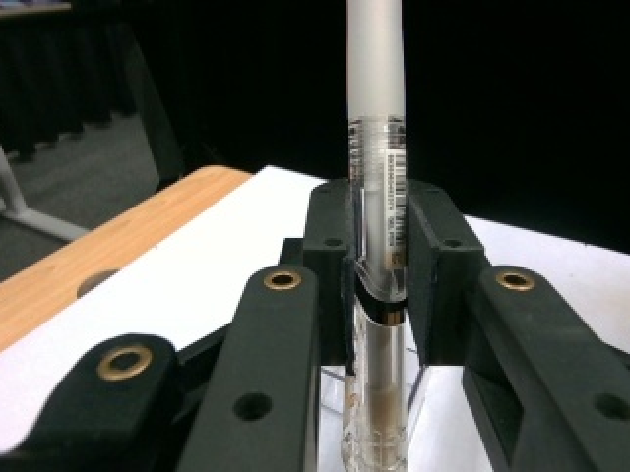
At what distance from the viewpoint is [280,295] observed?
7.3 cm

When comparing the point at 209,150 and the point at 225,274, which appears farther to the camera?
the point at 209,150

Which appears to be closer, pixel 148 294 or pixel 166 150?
pixel 148 294

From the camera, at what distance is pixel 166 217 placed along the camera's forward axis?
1.624ft

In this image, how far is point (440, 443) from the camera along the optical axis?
0.25m

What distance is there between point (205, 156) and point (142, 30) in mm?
419

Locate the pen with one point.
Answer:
(377, 148)

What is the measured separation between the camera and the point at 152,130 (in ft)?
4.86

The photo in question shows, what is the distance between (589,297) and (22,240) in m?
1.78

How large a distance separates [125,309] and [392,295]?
30.4cm

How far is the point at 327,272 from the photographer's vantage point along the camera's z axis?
8.3 centimetres

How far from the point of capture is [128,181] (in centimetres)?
198.8

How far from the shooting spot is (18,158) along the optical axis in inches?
86.19

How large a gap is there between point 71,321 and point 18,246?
1.50 meters

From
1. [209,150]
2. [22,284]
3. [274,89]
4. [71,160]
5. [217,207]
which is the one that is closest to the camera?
[22,284]

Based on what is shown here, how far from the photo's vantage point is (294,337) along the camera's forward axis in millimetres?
63

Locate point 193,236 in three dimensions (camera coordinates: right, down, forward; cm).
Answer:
(-12.0, 0.1, 43.4)

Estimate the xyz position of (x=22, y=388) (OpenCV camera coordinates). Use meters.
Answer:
(-0.190, 0.099, 0.290)
